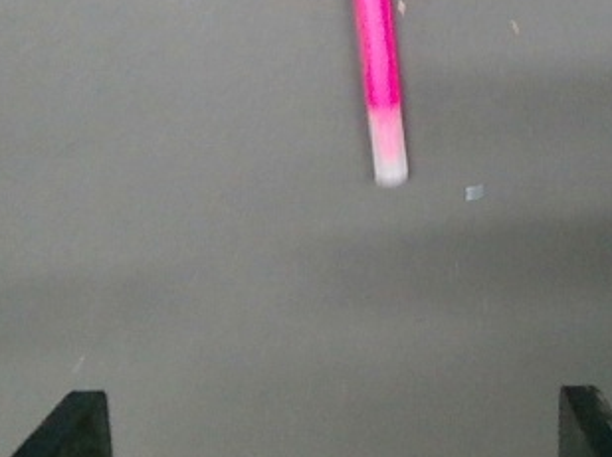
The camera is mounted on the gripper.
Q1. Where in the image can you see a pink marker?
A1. (377, 32)

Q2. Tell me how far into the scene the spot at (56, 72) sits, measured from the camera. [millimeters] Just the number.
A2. 368

